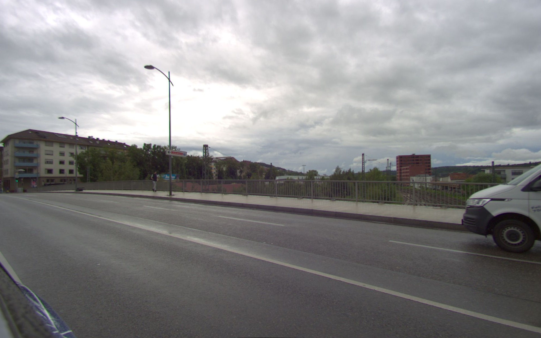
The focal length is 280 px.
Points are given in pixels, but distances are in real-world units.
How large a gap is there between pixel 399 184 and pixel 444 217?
3.30 m

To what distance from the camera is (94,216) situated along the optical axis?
1024 cm

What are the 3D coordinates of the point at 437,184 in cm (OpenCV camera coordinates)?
(663, 64, 1090)

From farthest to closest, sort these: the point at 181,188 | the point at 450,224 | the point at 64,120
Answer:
the point at 64,120
the point at 181,188
the point at 450,224

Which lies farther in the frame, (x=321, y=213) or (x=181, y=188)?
(x=181, y=188)

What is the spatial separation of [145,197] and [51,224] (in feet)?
40.0

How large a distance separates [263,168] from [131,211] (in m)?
47.3

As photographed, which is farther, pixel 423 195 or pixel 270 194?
pixel 270 194

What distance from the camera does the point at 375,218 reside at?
374 inches

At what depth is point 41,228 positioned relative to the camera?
26.4 ft

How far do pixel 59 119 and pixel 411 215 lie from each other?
3832cm

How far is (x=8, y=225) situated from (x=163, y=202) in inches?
329

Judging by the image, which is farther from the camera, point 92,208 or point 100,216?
point 92,208

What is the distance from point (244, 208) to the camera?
13588mm

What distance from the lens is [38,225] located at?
8.60 m

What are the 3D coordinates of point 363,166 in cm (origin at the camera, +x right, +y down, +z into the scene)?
(2048, -43, 5953)

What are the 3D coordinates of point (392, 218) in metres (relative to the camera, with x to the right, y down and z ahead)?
(4.10, 1.59, 9.12)

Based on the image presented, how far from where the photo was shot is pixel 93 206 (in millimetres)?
14136

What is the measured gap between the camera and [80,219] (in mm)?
9522

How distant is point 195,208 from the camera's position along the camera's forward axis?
13.1 metres

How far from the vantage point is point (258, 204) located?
44.0 ft

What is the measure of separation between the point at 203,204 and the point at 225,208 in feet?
9.30

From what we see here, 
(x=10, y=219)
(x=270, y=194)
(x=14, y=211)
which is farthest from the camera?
(x=270, y=194)
